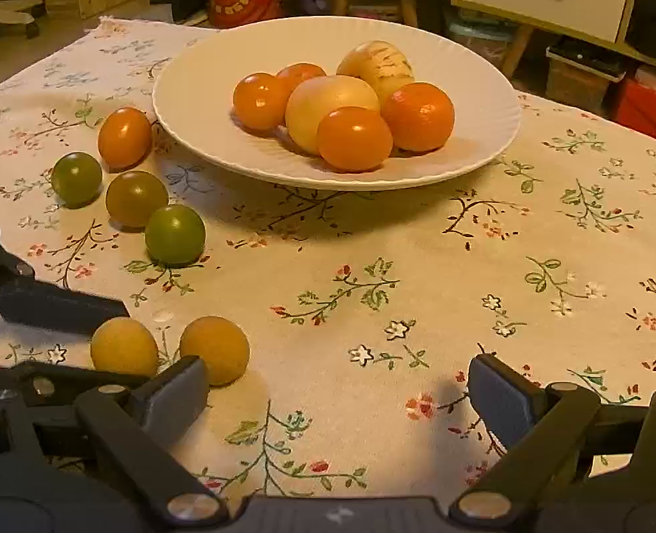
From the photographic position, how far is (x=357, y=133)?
0.706 ft

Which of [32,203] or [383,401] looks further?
[32,203]

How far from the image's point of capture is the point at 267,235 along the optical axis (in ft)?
0.773

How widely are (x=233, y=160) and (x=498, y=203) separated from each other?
0.139 m

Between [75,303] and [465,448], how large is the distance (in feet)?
0.490

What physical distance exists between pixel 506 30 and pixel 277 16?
25.52 inches

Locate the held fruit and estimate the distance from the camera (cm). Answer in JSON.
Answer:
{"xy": [125, 346], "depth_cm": 16.5}

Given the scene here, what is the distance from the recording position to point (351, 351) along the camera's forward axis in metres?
0.182

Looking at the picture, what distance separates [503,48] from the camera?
1.005 meters

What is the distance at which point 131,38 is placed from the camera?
417mm

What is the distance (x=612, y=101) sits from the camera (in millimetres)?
954

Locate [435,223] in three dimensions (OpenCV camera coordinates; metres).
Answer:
(0.051, -0.020, 0.228)

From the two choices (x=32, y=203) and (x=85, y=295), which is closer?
(x=85, y=295)

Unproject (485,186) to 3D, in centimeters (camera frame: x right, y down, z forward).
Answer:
(8.6, -4.3, 25.8)

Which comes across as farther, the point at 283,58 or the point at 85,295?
the point at 283,58

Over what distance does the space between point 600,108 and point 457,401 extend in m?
1.092

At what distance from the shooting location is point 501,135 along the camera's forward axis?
23.3 cm

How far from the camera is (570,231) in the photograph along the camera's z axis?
22.9 cm
